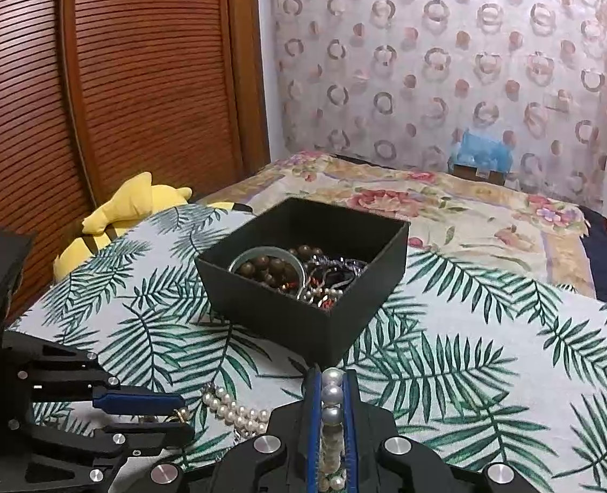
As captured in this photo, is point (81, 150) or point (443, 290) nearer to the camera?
point (443, 290)

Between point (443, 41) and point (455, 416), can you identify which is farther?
point (443, 41)

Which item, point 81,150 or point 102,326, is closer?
point 102,326

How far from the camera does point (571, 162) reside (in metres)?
1.430

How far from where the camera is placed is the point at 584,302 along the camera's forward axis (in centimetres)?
23.3

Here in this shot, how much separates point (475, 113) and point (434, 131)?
0.292 metres

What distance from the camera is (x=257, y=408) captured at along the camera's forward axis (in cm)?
19.6

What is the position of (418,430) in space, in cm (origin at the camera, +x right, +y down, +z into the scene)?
(6.8, 10.8, 16.7)

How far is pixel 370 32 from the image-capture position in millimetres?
1745

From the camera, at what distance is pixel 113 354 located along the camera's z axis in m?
0.250

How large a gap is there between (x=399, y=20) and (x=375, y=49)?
0.259 meters

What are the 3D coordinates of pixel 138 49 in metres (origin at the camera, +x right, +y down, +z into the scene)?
(-0.560, -0.686, 0.876)

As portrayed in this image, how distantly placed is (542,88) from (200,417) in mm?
2119

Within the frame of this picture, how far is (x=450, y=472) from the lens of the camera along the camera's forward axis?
5.7 cm

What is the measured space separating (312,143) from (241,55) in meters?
1.100

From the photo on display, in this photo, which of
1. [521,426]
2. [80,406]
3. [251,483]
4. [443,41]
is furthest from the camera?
[443,41]

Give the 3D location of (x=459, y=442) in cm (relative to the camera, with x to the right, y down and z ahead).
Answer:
(9.2, 11.4, 15.4)

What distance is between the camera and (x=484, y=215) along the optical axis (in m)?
1.031

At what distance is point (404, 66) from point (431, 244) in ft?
4.700

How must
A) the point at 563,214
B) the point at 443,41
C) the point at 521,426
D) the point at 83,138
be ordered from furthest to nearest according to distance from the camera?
1. the point at 443,41
2. the point at 563,214
3. the point at 83,138
4. the point at 521,426

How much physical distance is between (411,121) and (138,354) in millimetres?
2055

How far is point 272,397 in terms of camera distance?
0.666 ft

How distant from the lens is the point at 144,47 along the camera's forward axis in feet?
2.922
